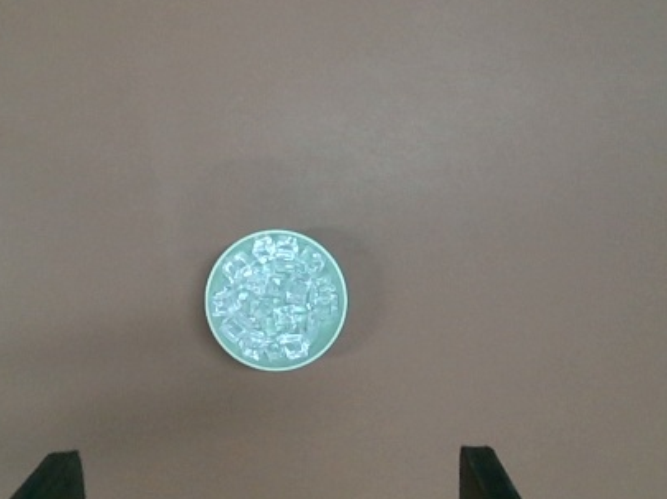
[request] What is the distance between the camera and the pale green bowl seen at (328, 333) in millimetres? A rough figure will do.
[reply] 611
[request] Where does the pale green bowl sit laterally compared with the fingertips in millimetres? A rough figure will do. Use signs: + is left.
[reply] -28
